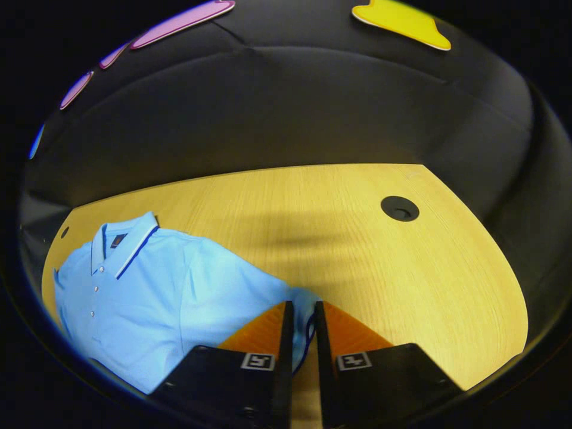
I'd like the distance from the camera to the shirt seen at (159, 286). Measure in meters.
Roughly 0.155m.
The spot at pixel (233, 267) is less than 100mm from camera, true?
No.
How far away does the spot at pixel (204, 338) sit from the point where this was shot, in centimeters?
Roughly 11.6cm.
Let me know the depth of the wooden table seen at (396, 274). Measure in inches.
Roughly 5.4in.
